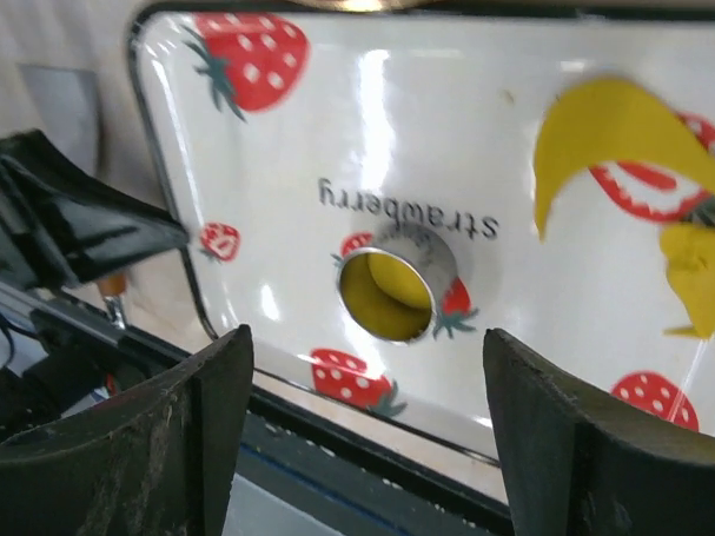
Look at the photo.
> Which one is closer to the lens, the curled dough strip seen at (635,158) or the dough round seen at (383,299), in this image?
curled dough strip
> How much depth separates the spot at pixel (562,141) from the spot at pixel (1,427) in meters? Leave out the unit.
0.271
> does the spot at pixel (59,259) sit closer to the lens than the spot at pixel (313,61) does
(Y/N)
N.
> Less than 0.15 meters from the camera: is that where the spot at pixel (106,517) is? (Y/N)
Y.
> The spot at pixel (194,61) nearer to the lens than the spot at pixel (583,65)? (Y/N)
N.
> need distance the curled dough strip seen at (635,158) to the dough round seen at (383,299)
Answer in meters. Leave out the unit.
0.159
